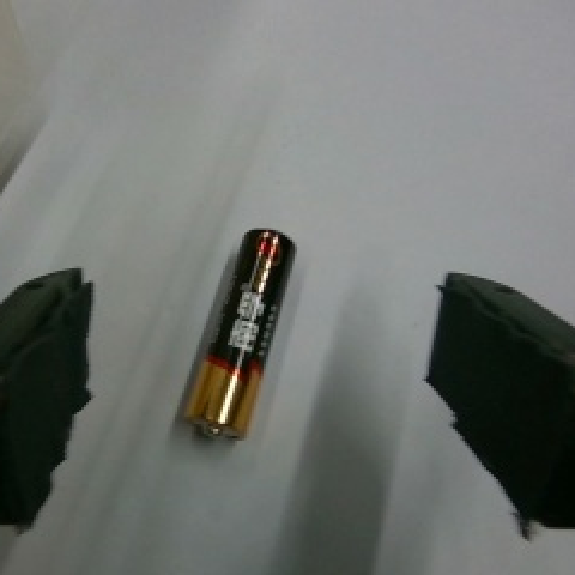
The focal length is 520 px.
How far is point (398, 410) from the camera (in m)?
0.12
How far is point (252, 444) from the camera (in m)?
0.12
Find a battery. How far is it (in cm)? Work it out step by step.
Position in the image: (228, 379)
Endpoints: (213, 433), (268, 230)
Apparent span = sqrt((268 - 213)**2 + (433 - 230)**2) = 210 px
True span ~ 5.0 cm
Distance = focal length * true span / apparent span = 520 * 5.0 / 210 = 12.4 cm
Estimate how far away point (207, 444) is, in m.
0.12
